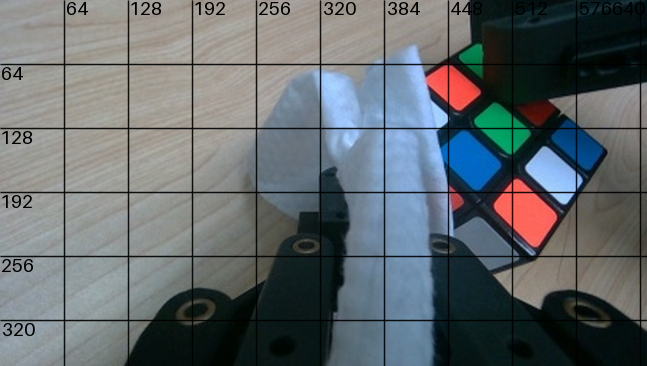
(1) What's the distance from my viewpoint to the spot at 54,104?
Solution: 12.8 centimetres
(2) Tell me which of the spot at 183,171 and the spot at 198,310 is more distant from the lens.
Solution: the spot at 183,171
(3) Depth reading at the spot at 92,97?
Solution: 13.4 centimetres
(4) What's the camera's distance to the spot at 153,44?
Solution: 15.3 centimetres
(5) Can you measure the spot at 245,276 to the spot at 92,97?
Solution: 9.7 centimetres
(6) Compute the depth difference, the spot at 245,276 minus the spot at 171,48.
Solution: -3.9 centimetres
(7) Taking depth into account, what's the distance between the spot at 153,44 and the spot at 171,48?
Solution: 0.8 centimetres
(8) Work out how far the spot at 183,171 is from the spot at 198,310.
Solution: 7.7 centimetres
